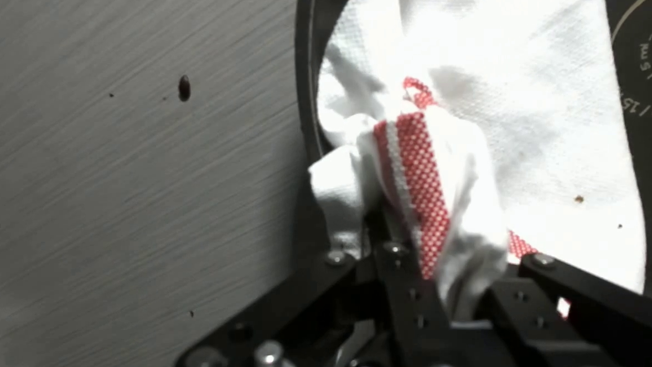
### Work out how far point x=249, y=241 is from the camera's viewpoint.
About 25.1 centimetres

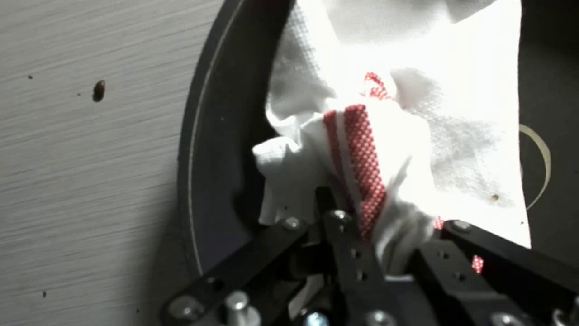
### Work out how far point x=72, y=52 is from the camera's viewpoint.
About 20.2 centimetres

